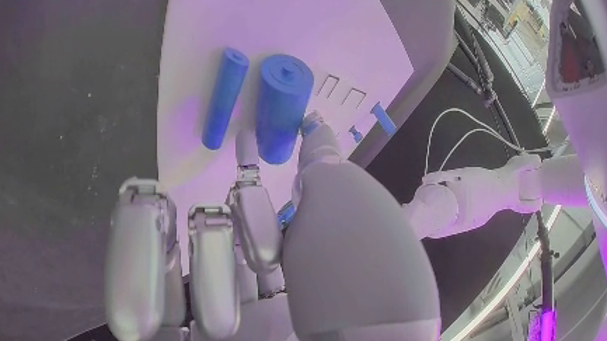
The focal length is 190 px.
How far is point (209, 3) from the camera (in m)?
0.069
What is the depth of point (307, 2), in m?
0.096
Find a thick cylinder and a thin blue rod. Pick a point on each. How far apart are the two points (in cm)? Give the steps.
Thick cylinder: pixel (282, 105), depth ≈ 10.7 cm
Thin blue rod: pixel (223, 98), depth ≈ 9.5 cm
Difference in the image plane ≈ 3.1 cm
Depth difference = 10.7 - 9.5 = 1.2 cm
Straight-line distance = sqrt(difference in the image plane^2 + depth difference^2) = sqrt(3.1^2 + 1.2^2) = 3.3 cm
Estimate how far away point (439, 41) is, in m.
0.276
